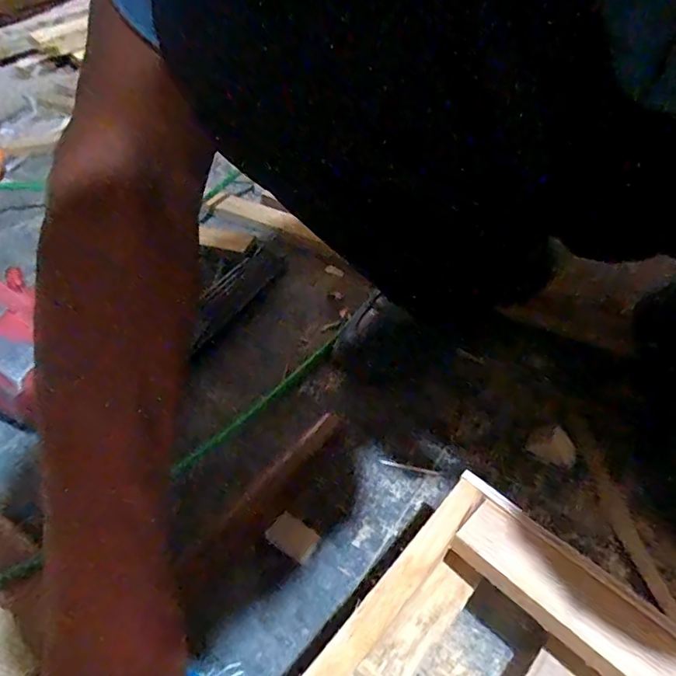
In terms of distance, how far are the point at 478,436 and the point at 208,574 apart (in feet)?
0.815

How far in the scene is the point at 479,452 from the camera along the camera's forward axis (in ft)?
1.489

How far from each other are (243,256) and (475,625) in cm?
43.1

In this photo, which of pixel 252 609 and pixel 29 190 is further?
pixel 29 190

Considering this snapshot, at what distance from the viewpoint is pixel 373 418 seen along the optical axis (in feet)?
1.565

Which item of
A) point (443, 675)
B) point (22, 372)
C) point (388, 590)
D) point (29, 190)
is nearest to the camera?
point (388, 590)

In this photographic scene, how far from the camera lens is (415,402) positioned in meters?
0.480

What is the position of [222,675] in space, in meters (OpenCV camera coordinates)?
(-0.073, 0.212, 0.326)

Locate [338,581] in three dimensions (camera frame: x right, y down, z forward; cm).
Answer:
(0.0, 17.4, 37.1)

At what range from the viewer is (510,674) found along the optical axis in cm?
33.4

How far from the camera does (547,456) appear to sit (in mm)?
453

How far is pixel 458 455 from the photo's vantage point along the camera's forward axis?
450mm

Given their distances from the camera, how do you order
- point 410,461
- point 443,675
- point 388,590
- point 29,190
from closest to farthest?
point 388,590
point 443,675
point 410,461
point 29,190

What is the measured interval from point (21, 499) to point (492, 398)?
39.4cm

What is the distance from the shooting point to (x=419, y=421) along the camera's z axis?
1.544 ft

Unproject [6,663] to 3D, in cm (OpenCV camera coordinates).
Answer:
(-19.9, 19.5, 31.1)

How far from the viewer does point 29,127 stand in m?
0.824

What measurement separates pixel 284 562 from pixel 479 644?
14.3cm

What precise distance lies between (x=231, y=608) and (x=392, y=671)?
0.117m

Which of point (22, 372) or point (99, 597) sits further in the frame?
point (22, 372)

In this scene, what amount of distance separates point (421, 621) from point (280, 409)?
0.699 feet

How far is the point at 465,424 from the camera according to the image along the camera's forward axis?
46.5 centimetres
